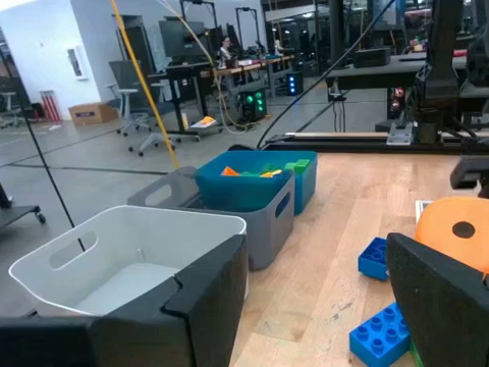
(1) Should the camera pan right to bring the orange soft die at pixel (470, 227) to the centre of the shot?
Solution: yes
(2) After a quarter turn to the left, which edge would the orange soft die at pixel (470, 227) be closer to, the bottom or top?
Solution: top
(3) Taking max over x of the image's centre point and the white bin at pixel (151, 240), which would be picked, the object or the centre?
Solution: the centre
